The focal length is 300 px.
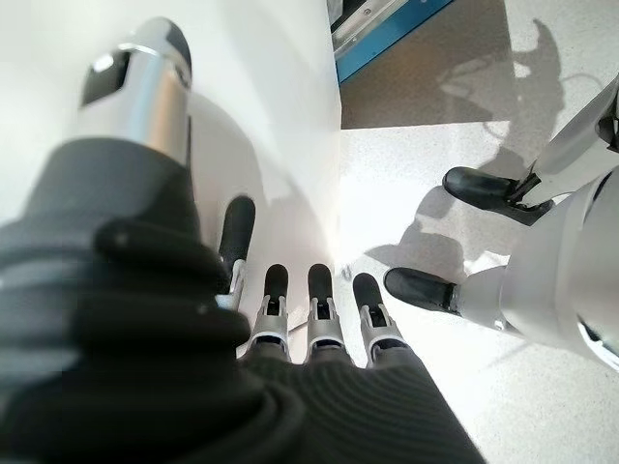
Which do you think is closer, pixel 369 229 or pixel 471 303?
pixel 471 303

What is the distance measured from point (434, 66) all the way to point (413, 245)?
16.93 inches

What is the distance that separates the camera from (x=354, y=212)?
0.669 meters

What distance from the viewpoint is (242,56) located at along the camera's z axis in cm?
16.3

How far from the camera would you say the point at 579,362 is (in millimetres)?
564

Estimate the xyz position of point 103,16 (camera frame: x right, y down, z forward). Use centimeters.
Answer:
(-4.8, -5.1, 8.2)

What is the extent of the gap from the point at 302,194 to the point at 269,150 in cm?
8.9

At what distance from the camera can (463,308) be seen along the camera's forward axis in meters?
0.499

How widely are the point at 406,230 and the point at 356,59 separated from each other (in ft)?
1.142

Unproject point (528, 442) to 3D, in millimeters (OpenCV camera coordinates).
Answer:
(421, 402, 546)

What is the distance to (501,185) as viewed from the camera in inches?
23.27

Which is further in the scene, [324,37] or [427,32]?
[427,32]

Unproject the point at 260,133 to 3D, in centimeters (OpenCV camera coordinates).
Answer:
(-1.7, -4.9, 19.0)

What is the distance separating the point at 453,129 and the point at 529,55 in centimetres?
24.5

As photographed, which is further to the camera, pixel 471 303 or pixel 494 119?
pixel 494 119

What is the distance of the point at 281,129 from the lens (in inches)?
8.96

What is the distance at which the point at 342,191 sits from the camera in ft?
2.242

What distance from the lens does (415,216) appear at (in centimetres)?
65.2

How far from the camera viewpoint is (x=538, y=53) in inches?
27.72

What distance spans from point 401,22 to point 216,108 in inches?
17.45

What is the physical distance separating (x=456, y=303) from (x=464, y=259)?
11.9 cm
